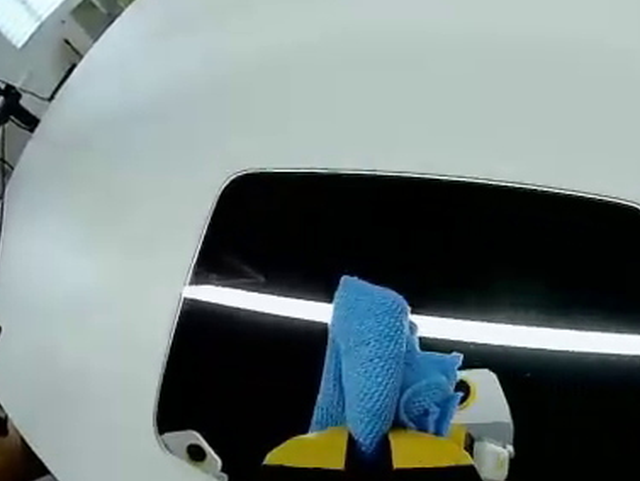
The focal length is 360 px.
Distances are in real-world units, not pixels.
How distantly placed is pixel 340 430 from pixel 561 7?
12.35 inches

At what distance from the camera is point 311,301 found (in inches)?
6.08

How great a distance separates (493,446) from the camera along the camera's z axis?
101mm

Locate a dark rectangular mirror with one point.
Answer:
[464, 264]

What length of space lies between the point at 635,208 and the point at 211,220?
0.22m

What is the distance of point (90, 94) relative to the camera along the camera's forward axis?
15.83 inches

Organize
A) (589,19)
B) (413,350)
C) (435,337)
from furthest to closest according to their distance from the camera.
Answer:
(589,19)
(435,337)
(413,350)

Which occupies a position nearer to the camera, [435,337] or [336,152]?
[435,337]

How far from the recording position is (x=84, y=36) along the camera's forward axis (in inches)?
122.03

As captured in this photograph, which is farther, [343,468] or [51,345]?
[51,345]

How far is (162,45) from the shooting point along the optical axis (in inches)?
13.87

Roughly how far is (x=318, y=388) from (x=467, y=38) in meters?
0.23

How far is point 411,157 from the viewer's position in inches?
6.65

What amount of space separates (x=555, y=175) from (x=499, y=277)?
6.1cm

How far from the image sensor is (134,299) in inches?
7.73

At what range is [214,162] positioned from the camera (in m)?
0.22

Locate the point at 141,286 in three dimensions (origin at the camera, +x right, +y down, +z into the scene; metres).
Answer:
(-0.109, 0.026, 0.198)

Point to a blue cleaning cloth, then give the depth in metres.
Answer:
[370,357], 0.099 metres

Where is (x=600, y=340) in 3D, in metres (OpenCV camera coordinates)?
(0.109, 0.037, 0.104)
